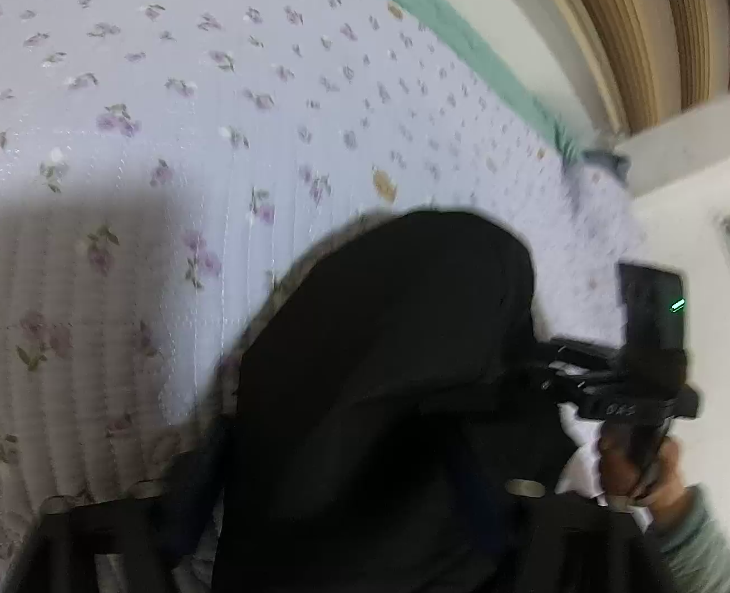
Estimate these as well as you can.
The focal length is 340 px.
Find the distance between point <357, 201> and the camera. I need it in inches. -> Close to 6.4in.
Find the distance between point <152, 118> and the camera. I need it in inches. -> Close to 3.8in.
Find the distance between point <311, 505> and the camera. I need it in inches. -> Close to 3.3in.
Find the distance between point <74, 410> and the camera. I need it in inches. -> Close to 2.6in.
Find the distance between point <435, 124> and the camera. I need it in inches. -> Close to 9.6in.
